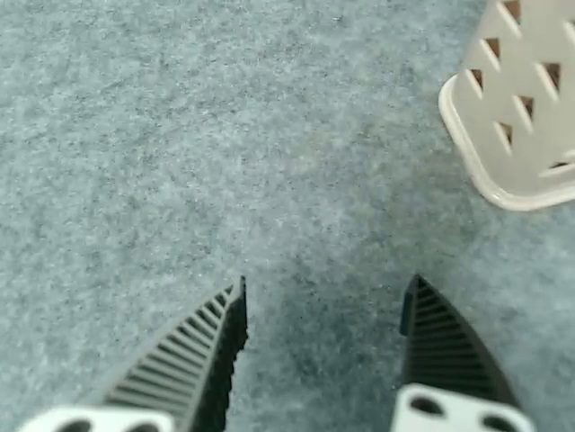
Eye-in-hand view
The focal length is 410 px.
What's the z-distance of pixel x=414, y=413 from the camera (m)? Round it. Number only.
0.07
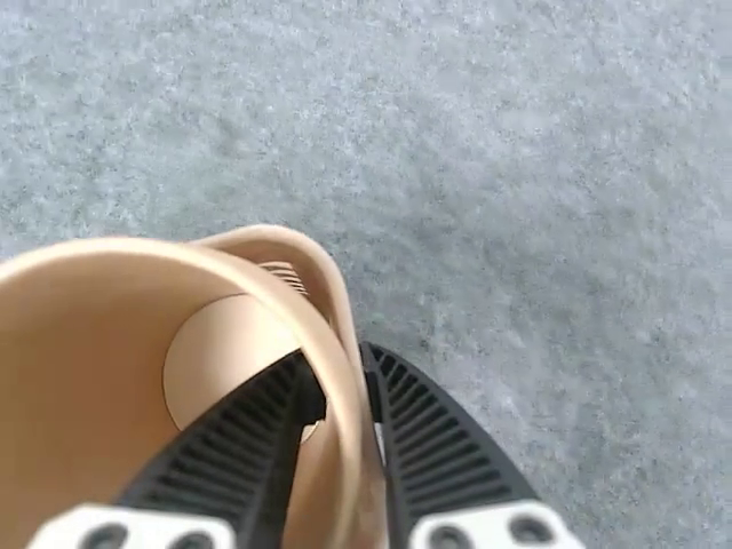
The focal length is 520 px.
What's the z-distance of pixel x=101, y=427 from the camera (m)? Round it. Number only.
0.16
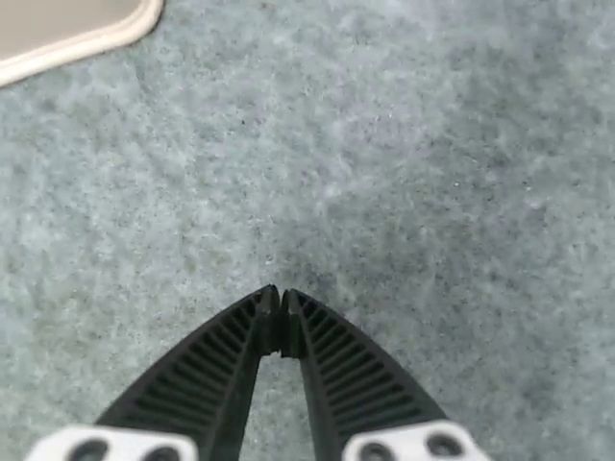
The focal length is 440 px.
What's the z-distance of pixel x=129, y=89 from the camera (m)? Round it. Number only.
0.15
